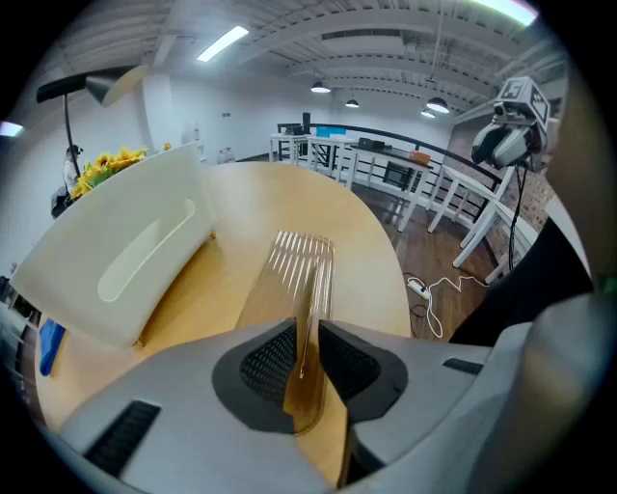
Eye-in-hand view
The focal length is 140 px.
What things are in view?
Gripper, round table, lamp, yellow flowers, white chair, clear ribbed object, white tables, power strip.
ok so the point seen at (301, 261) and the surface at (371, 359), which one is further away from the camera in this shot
the point seen at (301, 261)
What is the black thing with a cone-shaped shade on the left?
It is a lamp.
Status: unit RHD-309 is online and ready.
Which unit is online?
RHD-309
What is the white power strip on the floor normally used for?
Plugging in electrical devices.
